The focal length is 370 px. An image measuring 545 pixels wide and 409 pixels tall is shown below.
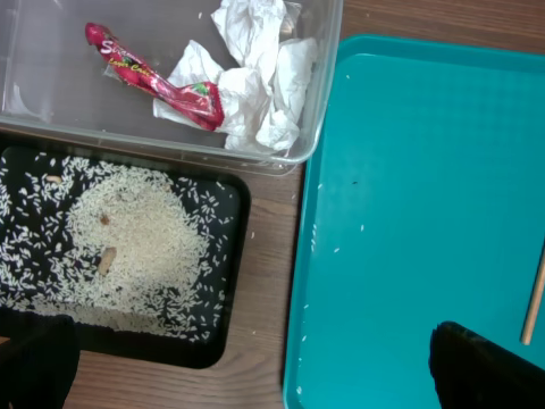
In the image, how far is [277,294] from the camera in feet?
1.263

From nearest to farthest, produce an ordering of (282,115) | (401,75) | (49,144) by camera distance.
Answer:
1. (282,115)
2. (49,144)
3. (401,75)

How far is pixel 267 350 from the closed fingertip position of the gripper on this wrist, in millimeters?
313

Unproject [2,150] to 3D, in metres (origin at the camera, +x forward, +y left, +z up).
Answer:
(0.360, 0.274, 0.055)

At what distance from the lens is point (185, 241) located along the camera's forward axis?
14.73 inches

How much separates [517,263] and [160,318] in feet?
1.246

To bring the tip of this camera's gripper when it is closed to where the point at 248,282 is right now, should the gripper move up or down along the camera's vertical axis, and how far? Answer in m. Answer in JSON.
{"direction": "down", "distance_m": 0.047}

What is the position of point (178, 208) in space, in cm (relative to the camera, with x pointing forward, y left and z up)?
(37.3, 9.6, -0.4)

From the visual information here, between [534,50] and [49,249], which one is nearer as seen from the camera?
[49,249]

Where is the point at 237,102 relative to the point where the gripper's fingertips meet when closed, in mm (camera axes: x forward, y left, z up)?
(248, 28, 129)

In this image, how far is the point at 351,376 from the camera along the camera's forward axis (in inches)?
15.34

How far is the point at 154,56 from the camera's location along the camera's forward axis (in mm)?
369

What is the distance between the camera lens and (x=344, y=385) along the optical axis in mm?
389

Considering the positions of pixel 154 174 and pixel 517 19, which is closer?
pixel 154 174

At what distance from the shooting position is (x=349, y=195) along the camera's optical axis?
15.22 inches

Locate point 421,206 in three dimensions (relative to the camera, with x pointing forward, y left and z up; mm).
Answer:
(392, -156, -2)

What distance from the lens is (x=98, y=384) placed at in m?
0.373

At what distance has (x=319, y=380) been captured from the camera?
388mm

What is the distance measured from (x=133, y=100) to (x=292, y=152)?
0.173m

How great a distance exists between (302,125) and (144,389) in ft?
1.023

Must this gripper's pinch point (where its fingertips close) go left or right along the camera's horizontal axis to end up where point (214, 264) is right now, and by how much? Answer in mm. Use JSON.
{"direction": "left", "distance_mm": 55}

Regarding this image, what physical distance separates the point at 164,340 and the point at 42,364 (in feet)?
1.056

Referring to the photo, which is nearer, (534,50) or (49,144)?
(49,144)

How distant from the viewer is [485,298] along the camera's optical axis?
39.8 cm

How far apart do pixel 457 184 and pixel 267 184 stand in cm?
19.9

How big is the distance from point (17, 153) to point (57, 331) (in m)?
0.357

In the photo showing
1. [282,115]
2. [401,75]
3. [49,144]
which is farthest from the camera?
[401,75]
